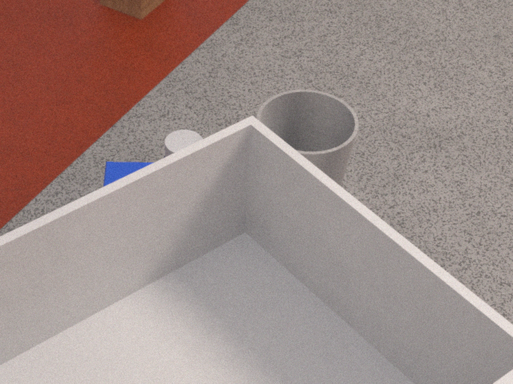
Input: Find the depth of the spot at pixel <179, 119>. Measure in mm. Leave out the unit.
Output: 1065
Input: How far from the camera would you say the spot at pixel <282, 266> is (mm)? Leave out the unit.
Output: 927
Input: Which of the two, the spot at pixel <62, 111> or the spot at pixel <127, 288>, is further from the camera?
Output: spot at pixel <62, 111>
Input: Give an estimate of the distance between the spot at pixel <127, 288> and the spot at pixel <282, 266>. Measure in mm. Leave out the unit.
Output: 129
